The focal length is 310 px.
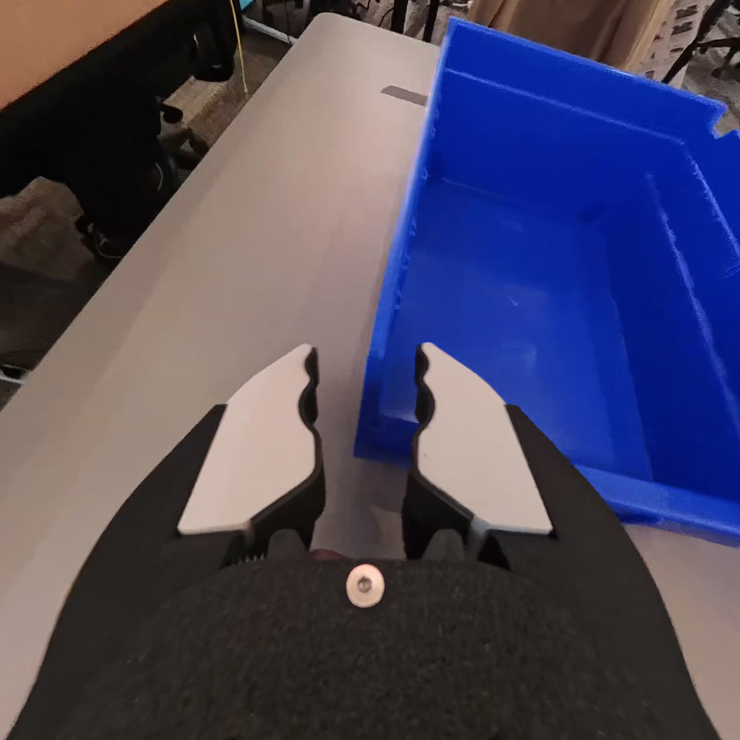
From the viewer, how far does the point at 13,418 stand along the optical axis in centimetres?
15.7

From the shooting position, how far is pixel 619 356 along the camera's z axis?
0.779 ft

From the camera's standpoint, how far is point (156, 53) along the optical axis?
251 millimetres

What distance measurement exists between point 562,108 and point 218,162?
0.283 meters

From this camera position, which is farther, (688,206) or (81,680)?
(688,206)

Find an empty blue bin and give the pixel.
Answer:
(404, 256)

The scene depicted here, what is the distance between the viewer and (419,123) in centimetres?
34.6

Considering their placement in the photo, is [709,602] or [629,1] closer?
[709,602]

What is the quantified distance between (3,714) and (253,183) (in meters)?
0.323

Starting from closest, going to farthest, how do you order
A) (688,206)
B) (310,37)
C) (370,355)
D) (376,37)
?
(370,355), (688,206), (310,37), (376,37)

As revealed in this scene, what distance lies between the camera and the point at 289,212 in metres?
0.253

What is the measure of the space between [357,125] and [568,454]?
363mm

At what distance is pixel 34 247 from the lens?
3.356ft

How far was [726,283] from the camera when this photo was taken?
0.187 metres

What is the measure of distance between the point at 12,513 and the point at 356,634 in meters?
0.189

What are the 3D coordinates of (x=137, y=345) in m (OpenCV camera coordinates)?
(-0.138, -0.014, 0.184)

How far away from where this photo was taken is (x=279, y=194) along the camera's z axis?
26.0 cm

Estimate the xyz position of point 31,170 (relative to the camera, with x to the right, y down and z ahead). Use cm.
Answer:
(-21.9, -12.9, 20.1)
